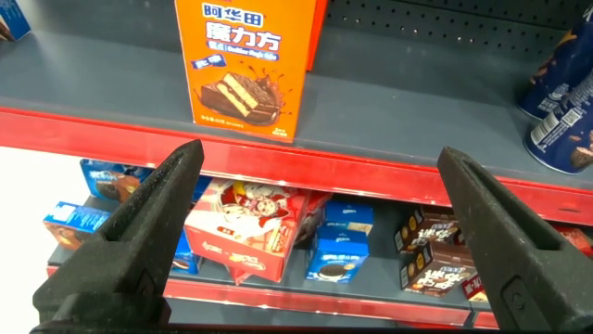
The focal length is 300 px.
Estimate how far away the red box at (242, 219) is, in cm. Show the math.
Real size ≈ 15.6 cm
Endpoints: (196, 204), (295, 237)
Apparent size = √((295 − 196)² + (237 − 204)²) = 104 px
Distance = focal length × real size ÷ apparent size = 300 × 15.6 ÷ 104 = 45.0 cm
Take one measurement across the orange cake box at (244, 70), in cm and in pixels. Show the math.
Real size ≈ 10.0 cm
Endpoints: (186, 70), (305, 70)
Apparent size = 305 − 186 = 119 px
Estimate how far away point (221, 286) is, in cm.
59.2
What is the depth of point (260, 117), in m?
0.280
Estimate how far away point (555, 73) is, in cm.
35.9
